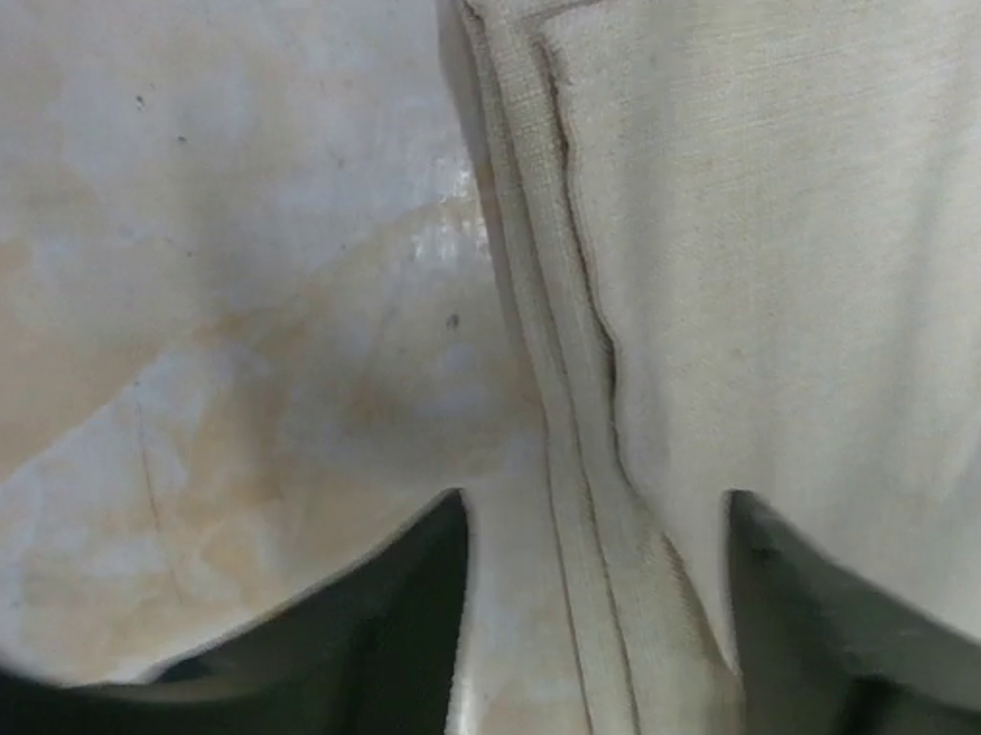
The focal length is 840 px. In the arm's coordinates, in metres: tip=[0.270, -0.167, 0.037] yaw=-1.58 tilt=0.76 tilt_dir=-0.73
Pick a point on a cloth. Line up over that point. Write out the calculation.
Cloth: at (866, 164)
Spot straight below the gripper: (541, 472)
Offset right in the image ≈ 0.079 m
Offset up in the image ≈ 0.059 m
Image right, in the arm's axes = (cos(yaw), sin(yaw)) = (cos(-1.58), sin(-1.58)) = (-0.009, -1.000)
Image up, in the arm's axes = (-sin(yaw), cos(yaw)) = (1.000, -0.009)
Move = offset right × image right + offset up × image up = 0.079 × (-0.009, -1.000) + 0.059 × (1.000, -0.009) = (0.058, -0.080) m
Goal = tip + move = (0.270, -0.167) + (0.058, -0.080) = (0.328, -0.247) m
Length of the move = √(0.058² + (-0.080)²) = 0.099 m
Lined up already (within 0.02 m)? 0.099 ≥ 0.02, so no
